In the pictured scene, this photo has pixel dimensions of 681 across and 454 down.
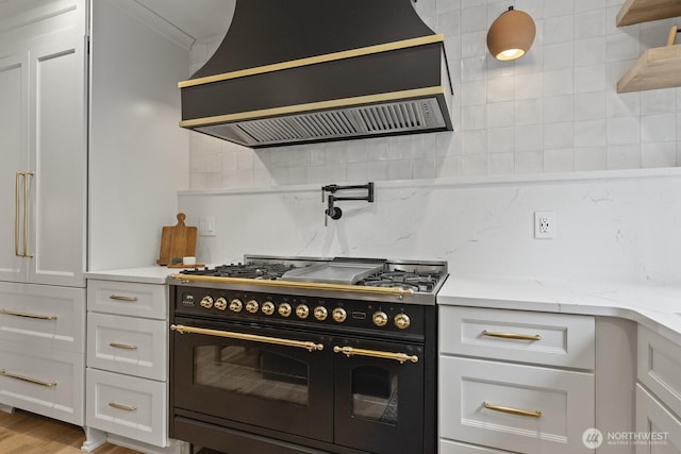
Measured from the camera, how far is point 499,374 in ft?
3.92

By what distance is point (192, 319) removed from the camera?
1623mm

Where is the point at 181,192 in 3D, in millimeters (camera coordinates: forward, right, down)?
(2367, -1014, -217)

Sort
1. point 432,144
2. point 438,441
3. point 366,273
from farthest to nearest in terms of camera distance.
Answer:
point 432,144, point 366,273, point 438,441

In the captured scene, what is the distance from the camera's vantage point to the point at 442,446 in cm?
127

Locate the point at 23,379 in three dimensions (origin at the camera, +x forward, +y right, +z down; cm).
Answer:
(197, -168, 81)

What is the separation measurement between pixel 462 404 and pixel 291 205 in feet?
4.34

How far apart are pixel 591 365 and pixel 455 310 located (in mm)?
412

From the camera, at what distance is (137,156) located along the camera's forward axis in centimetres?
210

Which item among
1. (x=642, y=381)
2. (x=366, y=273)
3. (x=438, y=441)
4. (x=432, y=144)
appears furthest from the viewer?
(x=432, y=144)

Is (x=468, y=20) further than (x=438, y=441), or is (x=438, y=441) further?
(x=468, y=20)

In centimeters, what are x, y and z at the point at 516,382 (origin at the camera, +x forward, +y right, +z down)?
(118, 56, 49)

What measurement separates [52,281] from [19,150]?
2.39ft

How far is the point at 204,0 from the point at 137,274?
1498 millimetres

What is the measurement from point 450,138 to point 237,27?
45.0 inches

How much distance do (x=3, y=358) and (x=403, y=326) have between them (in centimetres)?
223

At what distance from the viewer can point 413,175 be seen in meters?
1.93

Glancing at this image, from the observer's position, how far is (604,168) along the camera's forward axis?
1647 mm

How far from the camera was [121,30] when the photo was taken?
6.56 ft

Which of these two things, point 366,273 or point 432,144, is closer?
point 366,273

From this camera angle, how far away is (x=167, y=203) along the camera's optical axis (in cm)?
230

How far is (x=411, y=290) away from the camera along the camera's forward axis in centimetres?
127
